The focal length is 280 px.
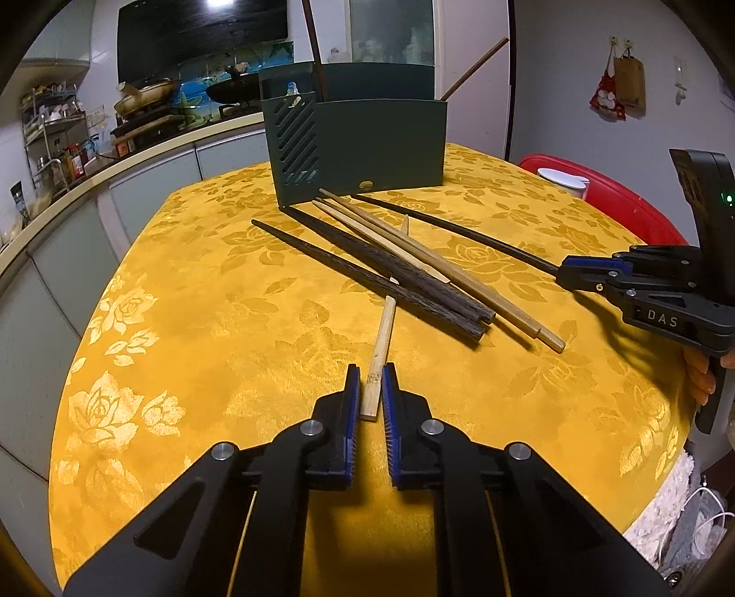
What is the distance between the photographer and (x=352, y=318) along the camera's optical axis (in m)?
0.163

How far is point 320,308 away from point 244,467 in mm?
113

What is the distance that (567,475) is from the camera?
0.083 metres

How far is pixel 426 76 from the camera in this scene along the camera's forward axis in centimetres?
26.4

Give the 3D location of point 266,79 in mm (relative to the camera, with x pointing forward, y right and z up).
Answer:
(202, -100, 225)

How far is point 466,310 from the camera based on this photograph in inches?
5.71

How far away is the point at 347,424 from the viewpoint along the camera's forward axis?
8.4 centimetres

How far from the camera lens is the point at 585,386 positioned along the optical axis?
4.54 inches

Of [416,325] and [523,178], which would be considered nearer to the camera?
[416,325]

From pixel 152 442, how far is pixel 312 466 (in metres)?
0.102

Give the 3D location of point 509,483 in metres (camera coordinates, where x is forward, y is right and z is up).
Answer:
(0.057, 0.038, -0.047)

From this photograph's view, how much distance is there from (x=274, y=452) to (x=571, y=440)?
12.6 centimetres

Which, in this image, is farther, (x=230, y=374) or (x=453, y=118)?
(x=453, y=118)

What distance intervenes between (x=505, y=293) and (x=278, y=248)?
0.180m

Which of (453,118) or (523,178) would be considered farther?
(453,118)

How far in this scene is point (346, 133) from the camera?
0.263 m

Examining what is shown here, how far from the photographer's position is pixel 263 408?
4.73 inches
